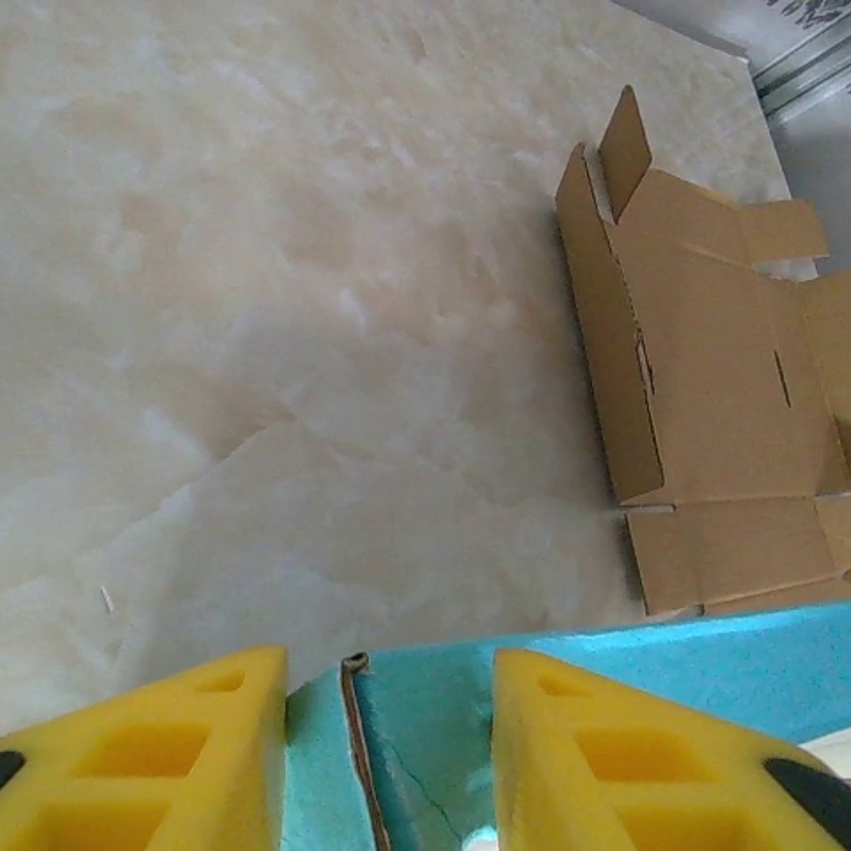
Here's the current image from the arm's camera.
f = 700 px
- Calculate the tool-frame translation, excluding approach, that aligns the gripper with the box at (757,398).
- Shift 22.0 cm right and 9.2 cm down.
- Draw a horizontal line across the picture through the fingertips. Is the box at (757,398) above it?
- Yes.
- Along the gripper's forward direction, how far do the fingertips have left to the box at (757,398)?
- 31.4 cm more.
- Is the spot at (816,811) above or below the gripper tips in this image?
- The spot at (816,811) appears below the gripper tips in the image.
